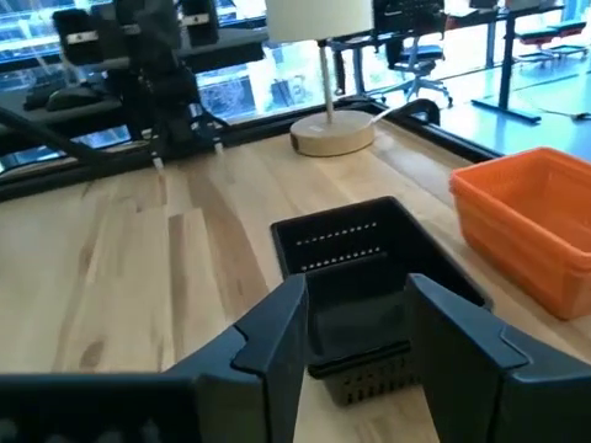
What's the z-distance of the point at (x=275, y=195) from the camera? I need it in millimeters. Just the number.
551

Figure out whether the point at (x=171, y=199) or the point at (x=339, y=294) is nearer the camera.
point at (x=339, y=294)

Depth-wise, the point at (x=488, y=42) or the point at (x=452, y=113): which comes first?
point at (x=452, y=113)

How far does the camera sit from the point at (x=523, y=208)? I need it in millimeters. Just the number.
392

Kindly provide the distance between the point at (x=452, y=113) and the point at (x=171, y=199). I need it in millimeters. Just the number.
3465

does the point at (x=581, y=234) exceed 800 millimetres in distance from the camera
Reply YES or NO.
NO

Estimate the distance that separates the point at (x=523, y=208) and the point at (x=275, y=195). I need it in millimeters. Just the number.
305

